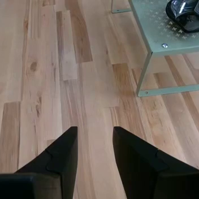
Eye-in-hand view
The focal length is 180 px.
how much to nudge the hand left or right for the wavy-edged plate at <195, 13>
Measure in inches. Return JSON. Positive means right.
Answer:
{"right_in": 7}
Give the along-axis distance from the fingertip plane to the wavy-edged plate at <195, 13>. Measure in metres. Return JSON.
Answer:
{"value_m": 0.23}
